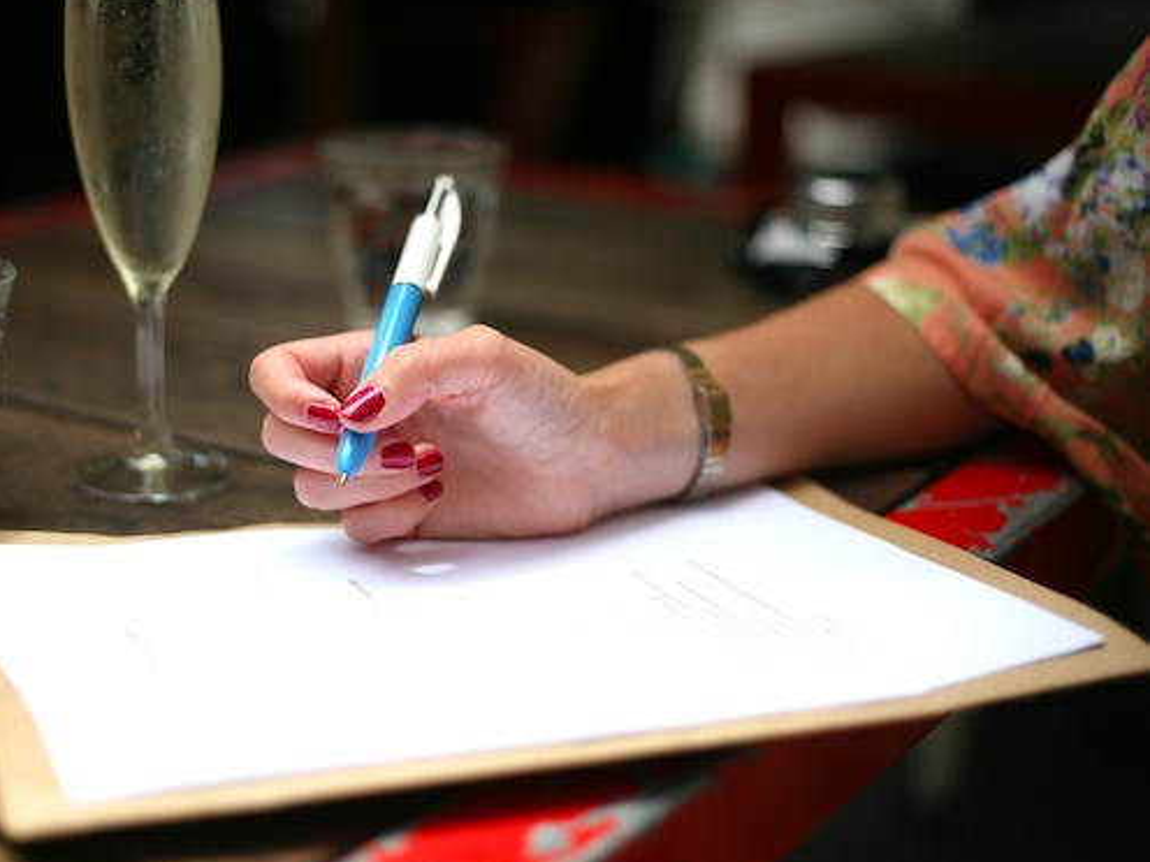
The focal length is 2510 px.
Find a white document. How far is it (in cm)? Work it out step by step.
Position in the image: (467, 638)
Endpoints: (3, 666), (1088, 629)
Apparent span = √((1088 - 3)² + (666 - 629)²) = 1086 px
True span ≈ 32.8 cm
Distance = focal length × true span / apparent span = 2510 × 32.8 / 1086 = 75.8 cm
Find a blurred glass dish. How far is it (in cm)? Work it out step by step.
Position in the image: (824, 230)
Endpoints: (743, 269), (903, 191)
Apparent span = √((903 - 743)² + (269 - 191)²) = 178 px
True span ≈ 8.4 cm
Distance = focal length × true span / apparent span = 2510 × 8.4 / 178 = 118.4 cm
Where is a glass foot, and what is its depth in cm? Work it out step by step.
Position in the image: (156, 476)
Endpoints: (82, 478), (230, 471)
Apparent span = √((230 - 82)² + (478 - 471)²) = 148 px
True span ≈ 5.3 cm
Distance = focal length × true span / apparent span = 2510 × 5.3 / 148 = 89.9 cm
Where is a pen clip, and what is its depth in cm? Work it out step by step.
Position in the image: (446, 228)
Endpoints: (437, 293), (448, 177)
Apparent span = √((448 - 437)² + (293 - 177)²) = 117 px
True span ≈ 4.2 cm
Distance = focal length × true span / apparent span = 2510 × 4.2 / 117 = 90.1 cm
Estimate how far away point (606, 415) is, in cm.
86.4
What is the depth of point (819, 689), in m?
0.727
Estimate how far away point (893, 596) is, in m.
0.798
